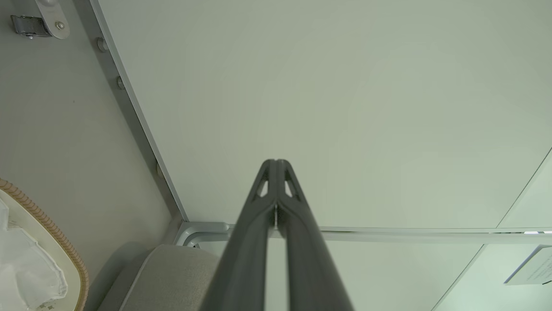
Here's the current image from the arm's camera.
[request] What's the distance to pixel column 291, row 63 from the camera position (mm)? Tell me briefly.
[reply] 538 mm, roughly.
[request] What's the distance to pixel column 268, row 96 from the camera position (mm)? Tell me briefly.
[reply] 589 mm, roughly.
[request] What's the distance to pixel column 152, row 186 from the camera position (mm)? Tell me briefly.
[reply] 806 mm, roughly.
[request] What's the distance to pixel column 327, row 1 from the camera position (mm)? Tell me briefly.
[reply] 460 mm, roughly.
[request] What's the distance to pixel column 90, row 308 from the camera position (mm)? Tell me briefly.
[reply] 536 mm, roughly.
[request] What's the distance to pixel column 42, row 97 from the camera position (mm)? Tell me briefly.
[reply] 440 mm, roughly.
